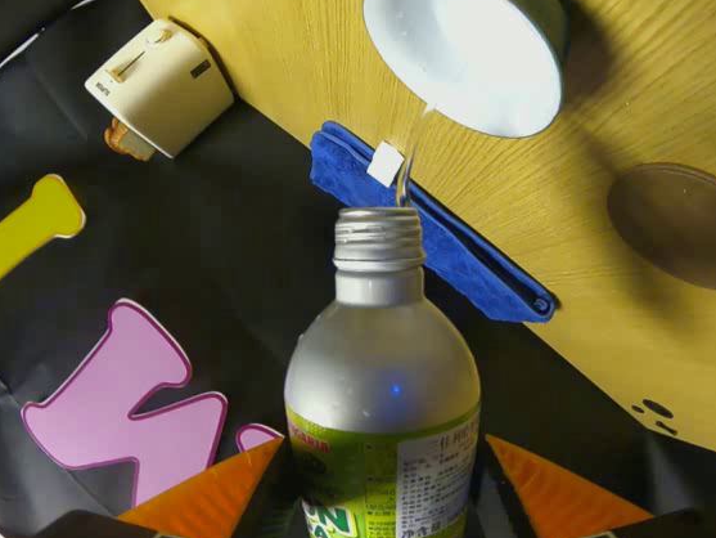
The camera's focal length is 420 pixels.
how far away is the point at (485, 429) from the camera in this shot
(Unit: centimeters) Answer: 45.5
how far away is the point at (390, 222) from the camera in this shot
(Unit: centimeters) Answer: 11.4
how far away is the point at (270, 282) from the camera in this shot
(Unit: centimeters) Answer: 47.0
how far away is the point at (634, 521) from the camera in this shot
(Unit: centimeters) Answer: 6.8
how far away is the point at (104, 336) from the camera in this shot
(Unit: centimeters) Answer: 42.5
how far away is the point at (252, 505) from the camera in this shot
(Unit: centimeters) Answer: 9.5
